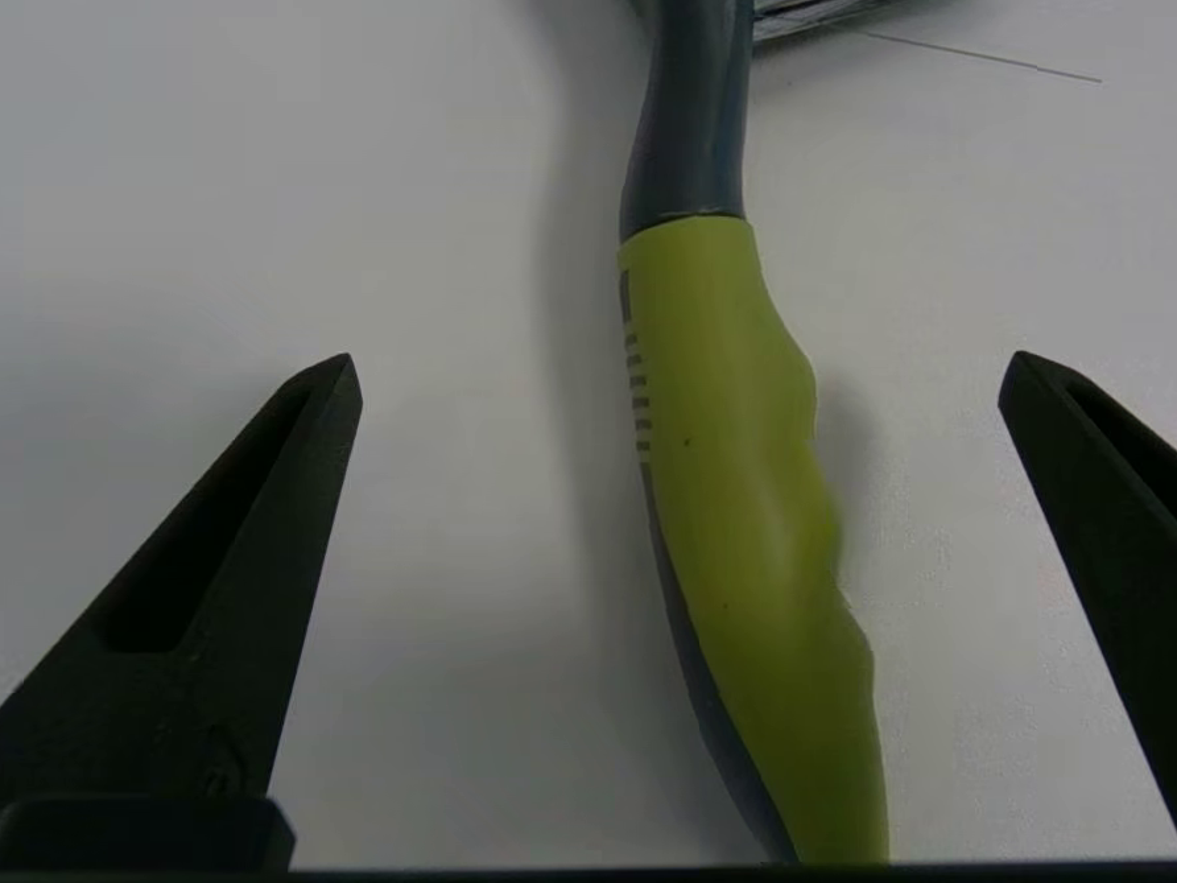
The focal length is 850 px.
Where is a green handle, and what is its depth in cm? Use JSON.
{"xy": [723, 376], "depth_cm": 12.7}
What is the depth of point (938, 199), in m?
0.165
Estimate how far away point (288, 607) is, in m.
0.094
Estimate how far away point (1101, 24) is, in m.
0.170
